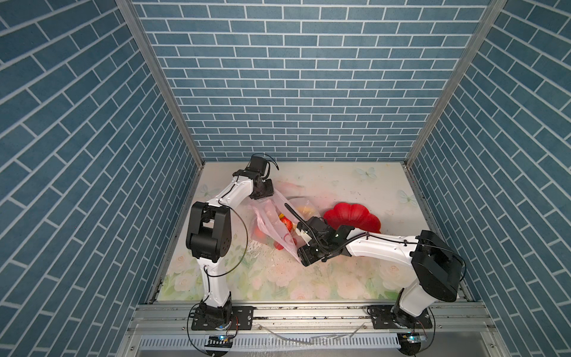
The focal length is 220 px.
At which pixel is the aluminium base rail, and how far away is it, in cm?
(277, 330), 73.8 cm
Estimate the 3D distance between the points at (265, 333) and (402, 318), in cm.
43.8
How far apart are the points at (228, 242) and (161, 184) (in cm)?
55.1
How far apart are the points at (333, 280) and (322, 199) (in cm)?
37.9
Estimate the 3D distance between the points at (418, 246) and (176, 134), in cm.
108.1
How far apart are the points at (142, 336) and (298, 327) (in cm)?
51.4
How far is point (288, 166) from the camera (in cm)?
123.0
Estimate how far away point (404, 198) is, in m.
1.089
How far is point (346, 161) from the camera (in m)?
1.286
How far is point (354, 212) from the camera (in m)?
1.004
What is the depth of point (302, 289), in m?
0.818
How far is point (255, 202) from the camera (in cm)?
90.7
